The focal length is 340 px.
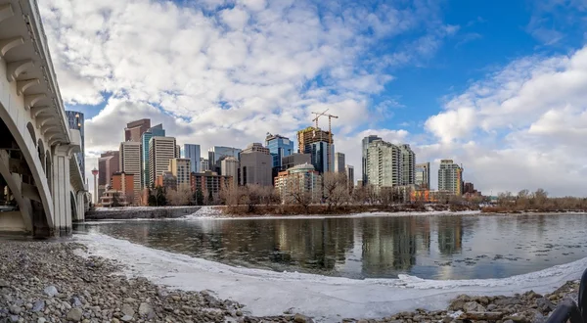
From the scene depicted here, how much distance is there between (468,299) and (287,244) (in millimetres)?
17431

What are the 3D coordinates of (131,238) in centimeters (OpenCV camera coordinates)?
(-1434, 680, 2972)

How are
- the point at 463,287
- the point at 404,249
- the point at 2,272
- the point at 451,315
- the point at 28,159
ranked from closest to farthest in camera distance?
the point at 451,315
the point at 2,272
the point at 463,287
the point at 28,159
the point at 404,249

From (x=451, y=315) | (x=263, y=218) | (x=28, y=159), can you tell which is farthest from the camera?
(x=263, y=218)

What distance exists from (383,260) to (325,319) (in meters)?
11.0

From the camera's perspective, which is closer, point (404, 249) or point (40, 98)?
point (40, 98)

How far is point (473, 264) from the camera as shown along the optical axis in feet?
53.6

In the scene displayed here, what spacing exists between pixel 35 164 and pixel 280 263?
42.7 ft

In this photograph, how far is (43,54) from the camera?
1105 centimetres

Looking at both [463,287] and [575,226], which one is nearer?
[463,287]

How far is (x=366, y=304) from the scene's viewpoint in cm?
811

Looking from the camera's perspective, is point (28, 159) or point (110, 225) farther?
point (110, 225)

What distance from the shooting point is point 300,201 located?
73.4 m

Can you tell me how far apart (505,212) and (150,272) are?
80901mm

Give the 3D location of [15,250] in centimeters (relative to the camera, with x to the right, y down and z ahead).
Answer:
(-1229, 391, 1481)

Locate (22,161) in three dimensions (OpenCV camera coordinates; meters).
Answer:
(-16.21, 0.03, 20.03)

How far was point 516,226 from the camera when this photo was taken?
40219mm

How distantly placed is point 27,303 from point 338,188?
68.3 metres

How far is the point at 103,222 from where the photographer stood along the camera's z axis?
56.5 m

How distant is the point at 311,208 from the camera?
7250cm

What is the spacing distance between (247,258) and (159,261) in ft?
16.3

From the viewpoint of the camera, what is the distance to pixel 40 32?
1000cm

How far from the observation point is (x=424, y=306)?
312 inches
